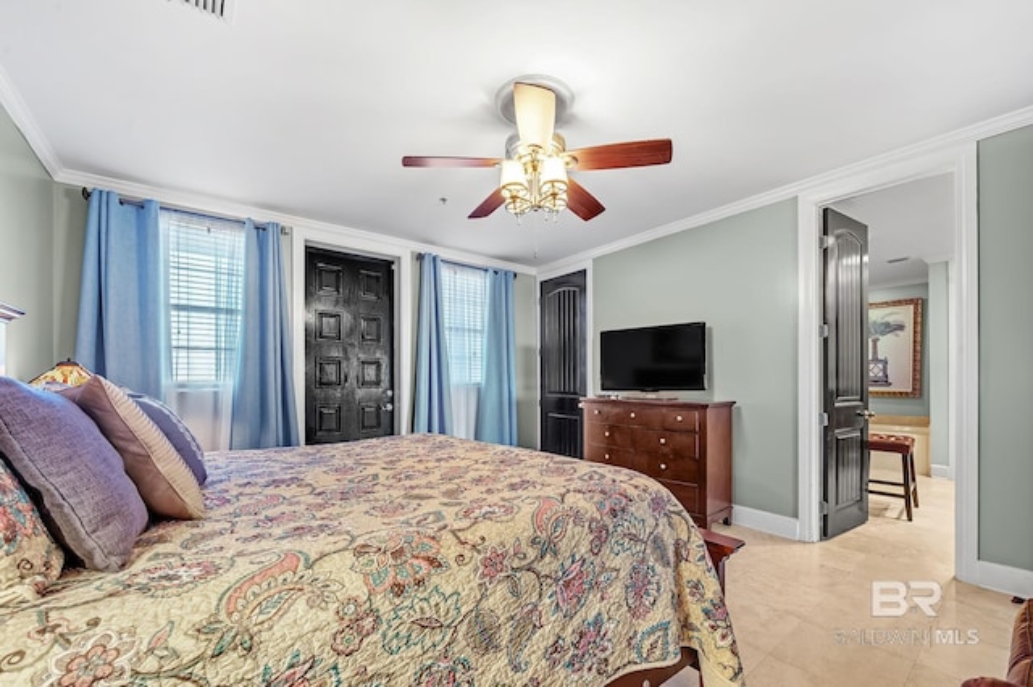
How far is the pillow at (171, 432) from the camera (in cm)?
157.7
